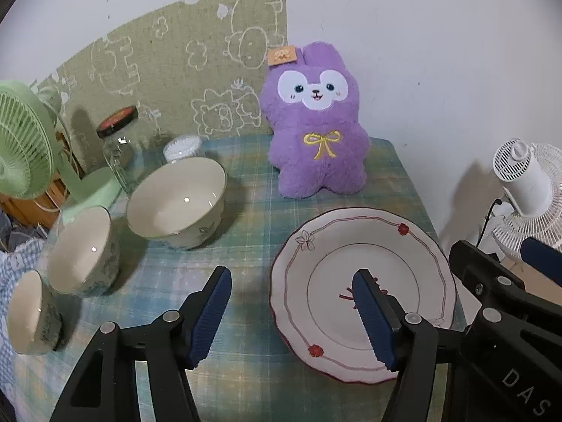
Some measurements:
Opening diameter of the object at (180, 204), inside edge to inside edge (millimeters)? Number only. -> 113
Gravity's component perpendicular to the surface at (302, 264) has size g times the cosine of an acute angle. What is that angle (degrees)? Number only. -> 44
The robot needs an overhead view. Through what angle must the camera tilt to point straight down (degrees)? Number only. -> 42
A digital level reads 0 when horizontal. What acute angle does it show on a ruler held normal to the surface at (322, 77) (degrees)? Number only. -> 59
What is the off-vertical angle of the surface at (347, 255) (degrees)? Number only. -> 69
